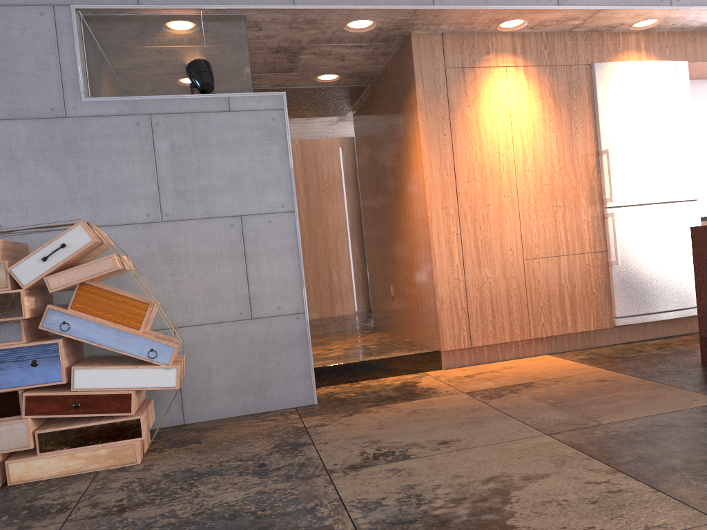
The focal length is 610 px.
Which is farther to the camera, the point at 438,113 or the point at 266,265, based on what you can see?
the point at 438,113

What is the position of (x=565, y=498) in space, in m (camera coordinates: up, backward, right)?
(-0.81, -2.26, 0.69)

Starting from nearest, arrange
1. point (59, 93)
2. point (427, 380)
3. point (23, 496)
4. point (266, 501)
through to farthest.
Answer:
point (266, 501) → point (23, 496) → point (59, 93) → point (427, 380)

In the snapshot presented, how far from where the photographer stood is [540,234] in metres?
5.15

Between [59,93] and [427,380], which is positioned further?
[427,380]

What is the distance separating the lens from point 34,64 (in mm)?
3780

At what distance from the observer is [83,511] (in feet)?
8.57

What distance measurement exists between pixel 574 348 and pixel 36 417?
160 inches

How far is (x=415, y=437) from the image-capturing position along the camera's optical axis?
3.21 m

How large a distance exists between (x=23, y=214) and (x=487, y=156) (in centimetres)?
339

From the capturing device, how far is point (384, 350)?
208 inches

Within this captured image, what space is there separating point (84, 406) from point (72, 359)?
32 cm

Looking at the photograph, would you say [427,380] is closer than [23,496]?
No

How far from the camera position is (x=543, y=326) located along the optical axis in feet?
16.9

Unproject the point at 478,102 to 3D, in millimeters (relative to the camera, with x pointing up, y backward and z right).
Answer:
(1440, -5005, 806)

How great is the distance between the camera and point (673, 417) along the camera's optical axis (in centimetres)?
312

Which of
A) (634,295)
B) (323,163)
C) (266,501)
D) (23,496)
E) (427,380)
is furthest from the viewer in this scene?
(323,163)

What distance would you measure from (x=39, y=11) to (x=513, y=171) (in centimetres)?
355

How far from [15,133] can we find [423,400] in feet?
10.0

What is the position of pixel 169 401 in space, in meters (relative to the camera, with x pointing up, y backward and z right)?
(-0.81, -3.98, -1.37)

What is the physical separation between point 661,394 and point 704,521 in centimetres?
171

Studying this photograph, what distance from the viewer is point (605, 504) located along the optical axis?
218cm

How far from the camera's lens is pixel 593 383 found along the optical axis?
4015 mm
